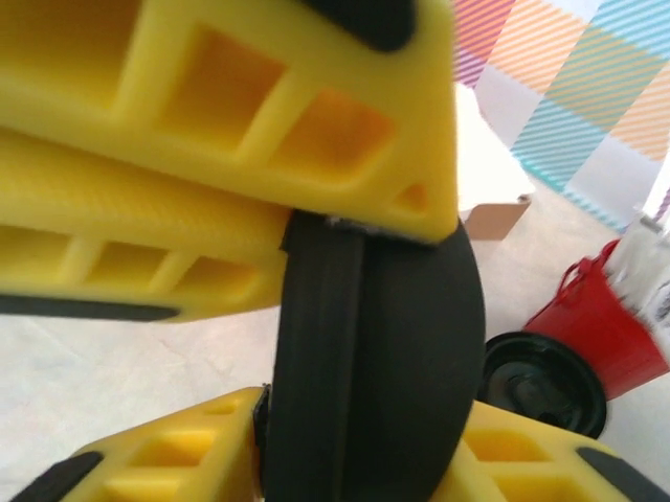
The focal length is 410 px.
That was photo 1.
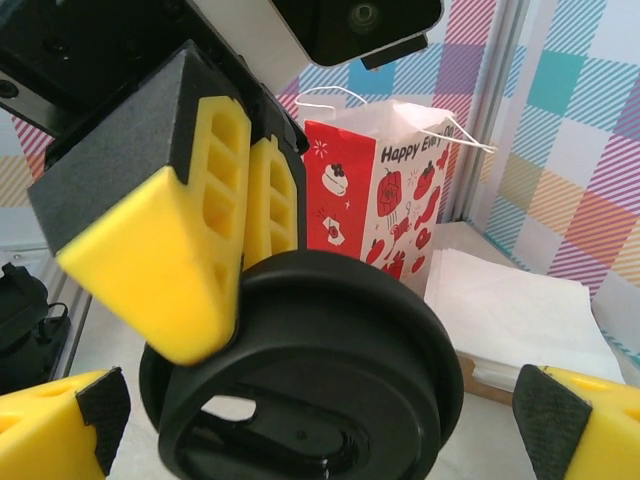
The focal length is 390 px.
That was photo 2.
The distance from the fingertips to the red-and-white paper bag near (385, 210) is 412 mm.
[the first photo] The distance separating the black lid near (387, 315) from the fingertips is 40 mm.
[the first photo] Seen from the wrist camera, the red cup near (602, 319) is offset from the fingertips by 189 mm right.
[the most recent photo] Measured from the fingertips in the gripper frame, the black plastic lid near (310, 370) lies 3 mm left, 10 mm up and 4 mm back.
